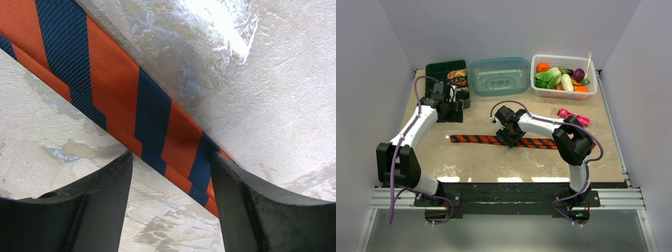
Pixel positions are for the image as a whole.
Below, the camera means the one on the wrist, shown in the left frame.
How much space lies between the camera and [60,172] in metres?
0.156

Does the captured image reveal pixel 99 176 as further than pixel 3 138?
No

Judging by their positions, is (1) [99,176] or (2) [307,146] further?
(2) [307,146]

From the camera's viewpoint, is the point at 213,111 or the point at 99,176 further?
the point at 213,111

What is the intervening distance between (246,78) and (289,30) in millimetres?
31

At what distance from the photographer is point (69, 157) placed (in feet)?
0.485

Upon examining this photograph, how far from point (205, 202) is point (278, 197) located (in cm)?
12.9

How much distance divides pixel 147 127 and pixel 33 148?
3.24 inches

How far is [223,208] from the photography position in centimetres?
10.5

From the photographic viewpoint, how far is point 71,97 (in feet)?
0.379

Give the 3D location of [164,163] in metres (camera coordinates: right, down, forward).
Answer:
(-0.006, 0.025, 0.153)

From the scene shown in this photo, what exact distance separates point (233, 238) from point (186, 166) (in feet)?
0.234

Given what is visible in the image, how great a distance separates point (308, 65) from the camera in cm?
11.9

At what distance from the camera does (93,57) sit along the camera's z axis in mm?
101

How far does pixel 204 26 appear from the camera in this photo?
0.102 meters

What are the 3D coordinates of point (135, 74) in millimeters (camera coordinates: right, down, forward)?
(-19, -29, 109)

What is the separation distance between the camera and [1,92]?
0.115 m

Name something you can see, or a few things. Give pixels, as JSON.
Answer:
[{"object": "tie", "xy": [115, 89]}]
